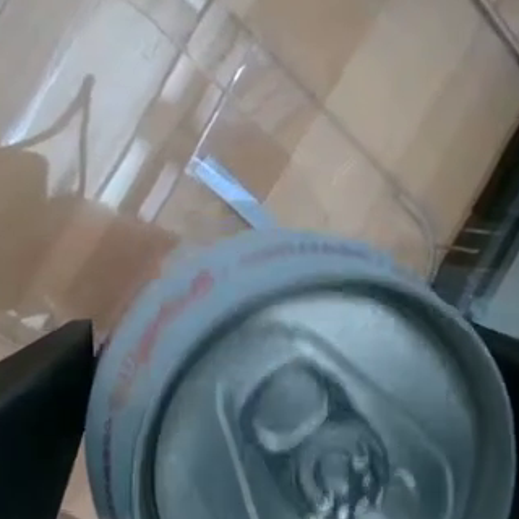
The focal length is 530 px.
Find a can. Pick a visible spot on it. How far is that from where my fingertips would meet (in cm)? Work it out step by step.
Where the fingertips would meet: at (260, 351), depth ≈ 10.9 cm
Can: at (300, 412), depth ≈ 7.7 cm
Forward = object depth − fingertip depth = 7.7 − 10.9 = -3.2 cm
Right of the fingertips ≈ 0.3 cm
Down from the fingertips ≈ 0.3 cm
Straight-line distance = √(forward² + right² + down²) = √((-3.2)² + 0.3² + 0.3²) = 3.2 cm
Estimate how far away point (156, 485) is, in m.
0.075
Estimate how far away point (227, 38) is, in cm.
20.2
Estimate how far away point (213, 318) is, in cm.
7.5
